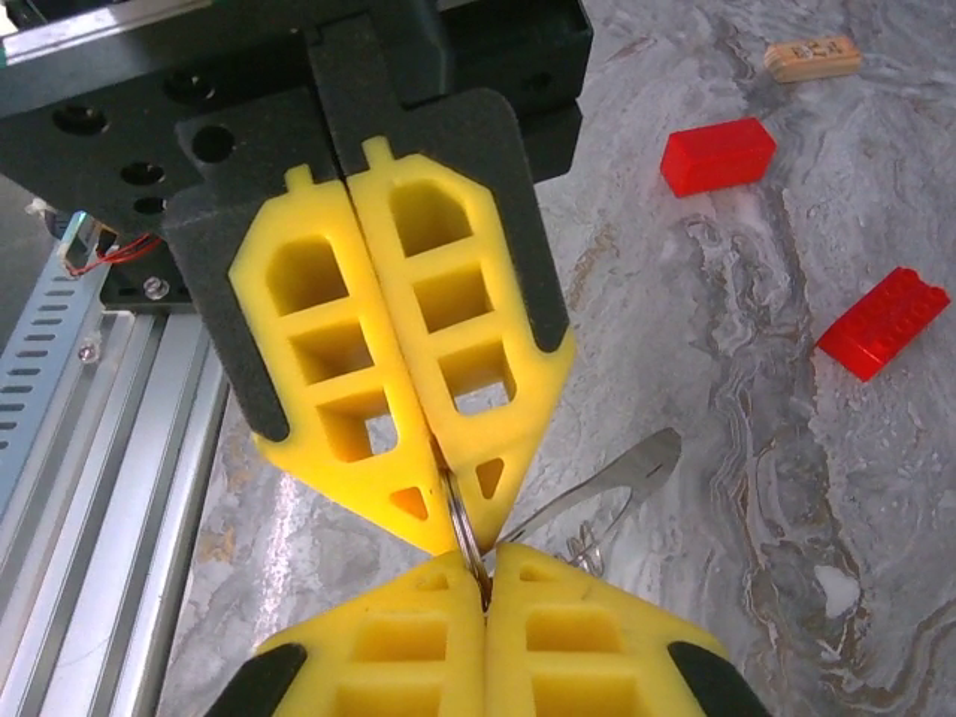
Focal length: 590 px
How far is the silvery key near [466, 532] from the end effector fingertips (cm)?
1.0 cm.
